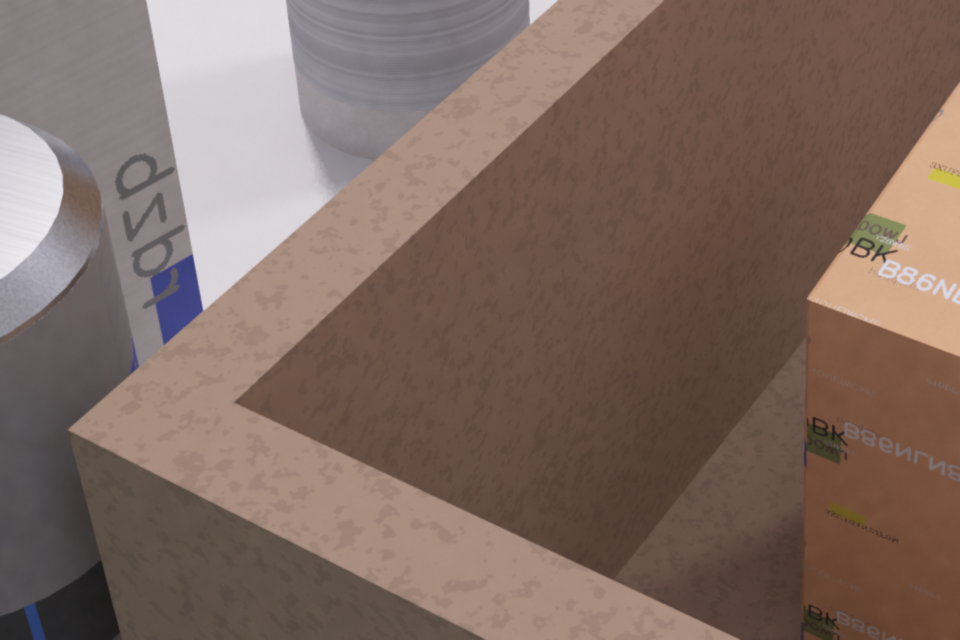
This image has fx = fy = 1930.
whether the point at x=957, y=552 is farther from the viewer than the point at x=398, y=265 Yes.
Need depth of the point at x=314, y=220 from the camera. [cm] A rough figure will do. 25
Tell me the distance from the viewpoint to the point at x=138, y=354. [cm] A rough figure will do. 39
